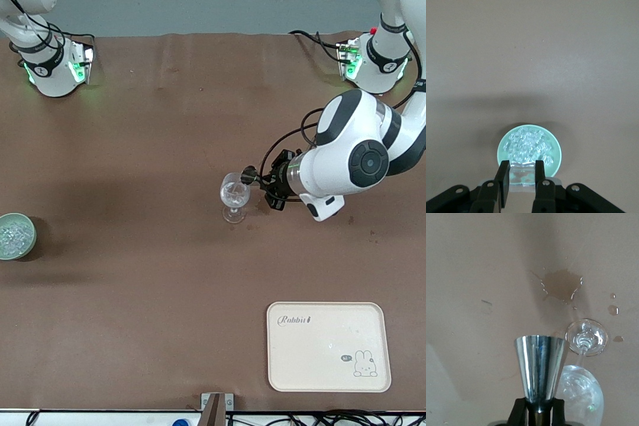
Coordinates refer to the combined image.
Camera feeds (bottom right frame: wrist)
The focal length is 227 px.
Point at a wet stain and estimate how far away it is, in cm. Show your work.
Location: (562, 287)
Opposite edges: (542, 288), (581, 285)
Apparent size = √((581 - 542)² + (288 - 285)²) = 39 px
Real size ≈ 6.0 cm
Distance from the camera = focal length × real size / apparent size = 227 × 6.0 / 39 = 34.9 cm
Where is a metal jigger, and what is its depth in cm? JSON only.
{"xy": [540, 369], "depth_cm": 15.1}
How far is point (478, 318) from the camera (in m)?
0.407
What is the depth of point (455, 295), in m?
0.394
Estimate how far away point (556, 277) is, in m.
0.330
